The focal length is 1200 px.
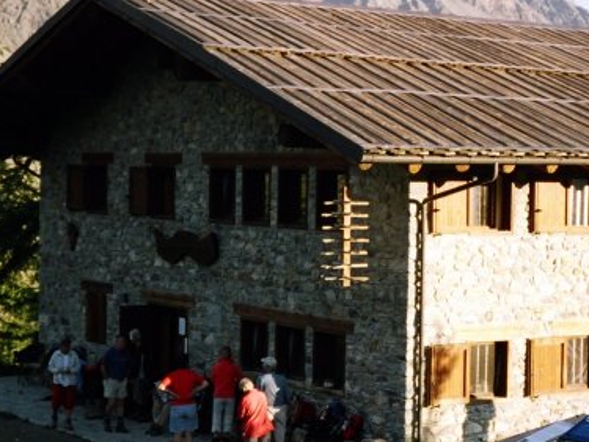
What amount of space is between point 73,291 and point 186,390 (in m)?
7.79

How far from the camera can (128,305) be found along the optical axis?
23717 millimetres

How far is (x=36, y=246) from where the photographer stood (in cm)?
3447

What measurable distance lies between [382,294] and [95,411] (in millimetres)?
7805

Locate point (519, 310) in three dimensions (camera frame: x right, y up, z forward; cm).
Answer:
(357, -142, 1888)

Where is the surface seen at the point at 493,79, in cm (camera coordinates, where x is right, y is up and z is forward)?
(355, 251, 2121)

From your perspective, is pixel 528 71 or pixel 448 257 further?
pixel 528 71

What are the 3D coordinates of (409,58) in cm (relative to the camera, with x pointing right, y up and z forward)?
(205, 288, 2141)

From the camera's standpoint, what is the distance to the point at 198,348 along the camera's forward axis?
2201 centimetres

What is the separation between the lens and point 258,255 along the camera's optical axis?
20651 millimetres

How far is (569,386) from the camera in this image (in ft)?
64.2

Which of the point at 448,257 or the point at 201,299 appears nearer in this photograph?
the point at 448,257

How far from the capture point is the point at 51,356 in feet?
79.1

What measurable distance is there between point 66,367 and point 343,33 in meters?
7.88

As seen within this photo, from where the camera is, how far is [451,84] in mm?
20348

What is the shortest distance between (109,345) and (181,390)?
6.10m

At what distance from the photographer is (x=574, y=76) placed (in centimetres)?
2261

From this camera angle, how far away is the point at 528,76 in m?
21.9

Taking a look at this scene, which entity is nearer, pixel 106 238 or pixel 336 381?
pixel 336 381

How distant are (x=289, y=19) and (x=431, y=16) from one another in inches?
179

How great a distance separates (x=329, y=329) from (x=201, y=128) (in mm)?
4927
